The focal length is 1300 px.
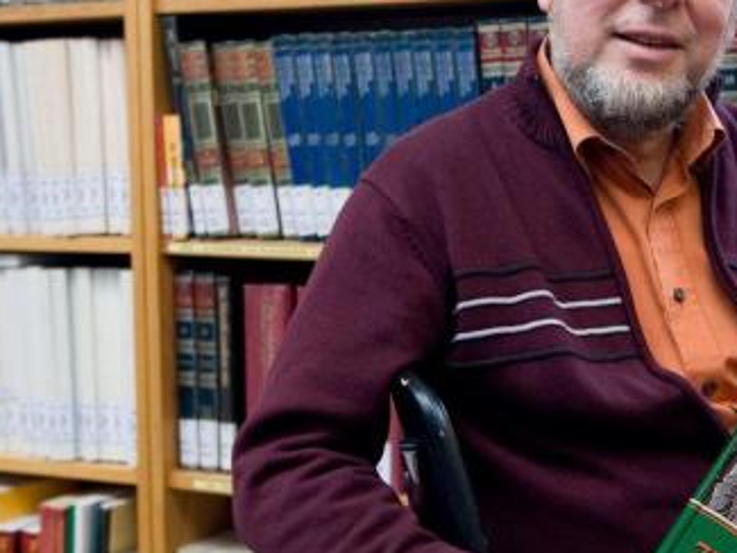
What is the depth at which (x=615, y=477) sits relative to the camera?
121 centimetres

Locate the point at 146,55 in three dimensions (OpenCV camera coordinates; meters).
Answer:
(-0.35, -0.35, 2.09)

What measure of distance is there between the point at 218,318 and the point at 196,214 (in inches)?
6.7

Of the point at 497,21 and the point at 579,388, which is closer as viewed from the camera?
the point at 579,388

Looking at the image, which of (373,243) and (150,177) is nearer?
(373,243)

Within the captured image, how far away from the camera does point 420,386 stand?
1.14 meters

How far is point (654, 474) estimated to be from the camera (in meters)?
1.22

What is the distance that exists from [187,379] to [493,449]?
1015mm

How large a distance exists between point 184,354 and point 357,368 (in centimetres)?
102

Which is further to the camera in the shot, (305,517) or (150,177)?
(150,177)

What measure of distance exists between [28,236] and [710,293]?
4.28ft

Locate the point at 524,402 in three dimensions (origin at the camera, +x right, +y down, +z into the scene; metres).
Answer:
(0.15, 0.12, 1.20)

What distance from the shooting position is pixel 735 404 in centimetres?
129

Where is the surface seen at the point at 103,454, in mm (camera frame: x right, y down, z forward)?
(-440, 297, 2225)

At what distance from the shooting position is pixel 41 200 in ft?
7.30

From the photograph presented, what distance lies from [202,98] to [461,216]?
0.93m

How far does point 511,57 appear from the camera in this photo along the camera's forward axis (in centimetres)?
191

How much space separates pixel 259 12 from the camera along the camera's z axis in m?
2.17

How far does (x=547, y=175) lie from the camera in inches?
50.5

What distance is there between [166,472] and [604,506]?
1.11 metres

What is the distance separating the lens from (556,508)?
3.99ft
